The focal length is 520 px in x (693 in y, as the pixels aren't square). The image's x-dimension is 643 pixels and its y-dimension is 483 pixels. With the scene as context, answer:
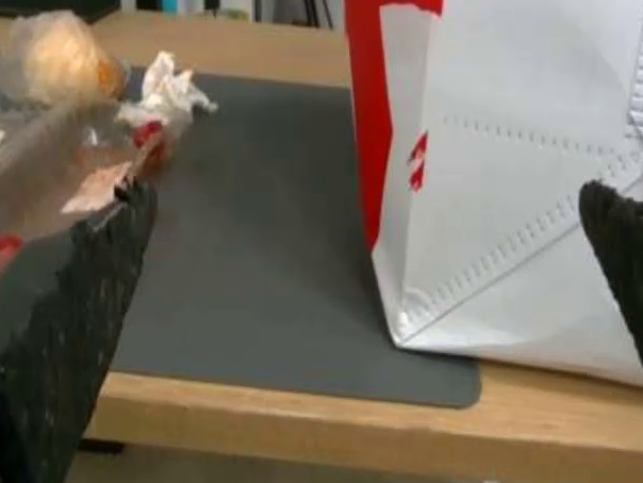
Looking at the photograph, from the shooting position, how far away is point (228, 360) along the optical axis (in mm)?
272

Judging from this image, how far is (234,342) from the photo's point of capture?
28.1 centimetres

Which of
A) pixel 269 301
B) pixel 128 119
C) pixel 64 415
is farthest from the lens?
pixel 128 119

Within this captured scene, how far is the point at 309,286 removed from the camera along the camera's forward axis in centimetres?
32.2

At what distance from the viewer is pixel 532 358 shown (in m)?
0.276

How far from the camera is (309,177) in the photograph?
0.429 metres

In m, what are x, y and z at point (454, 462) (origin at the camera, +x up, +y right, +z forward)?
(-0.081, 0.065, 0.260)

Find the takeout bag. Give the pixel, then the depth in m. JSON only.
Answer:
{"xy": [582, 84], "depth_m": 0.225}

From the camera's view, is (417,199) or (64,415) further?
(417,199)

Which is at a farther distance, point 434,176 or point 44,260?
point 434,176

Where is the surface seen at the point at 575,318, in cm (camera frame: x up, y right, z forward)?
(-2.9, 12.9, 26.2)

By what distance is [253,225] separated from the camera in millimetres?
368

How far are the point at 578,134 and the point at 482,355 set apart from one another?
99 mm

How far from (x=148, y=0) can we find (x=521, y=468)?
0.954 metres

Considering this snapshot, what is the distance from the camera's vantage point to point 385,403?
0.861 feet

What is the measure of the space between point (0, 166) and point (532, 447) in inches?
13.20

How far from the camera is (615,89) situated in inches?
8.76

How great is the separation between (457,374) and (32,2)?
73.7 cm
